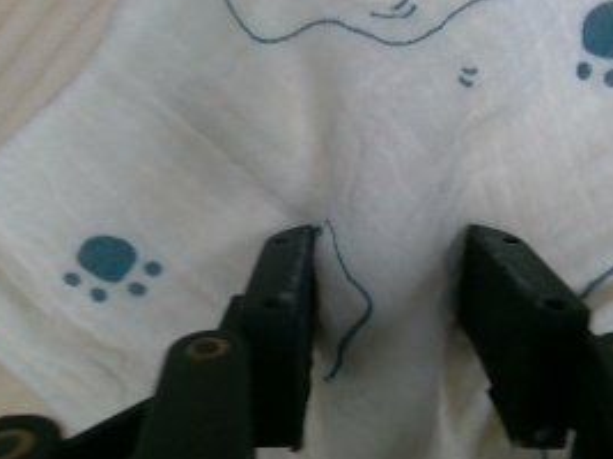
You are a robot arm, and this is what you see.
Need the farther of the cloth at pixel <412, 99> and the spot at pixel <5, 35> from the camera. the spot at pixel <5, 35>
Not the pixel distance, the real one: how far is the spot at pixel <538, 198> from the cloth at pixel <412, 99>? approximately 3.0 cm
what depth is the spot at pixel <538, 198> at approximately 8.9 cm
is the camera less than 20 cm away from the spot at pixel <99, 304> yep
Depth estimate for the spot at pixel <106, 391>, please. approximately 10.0 cm
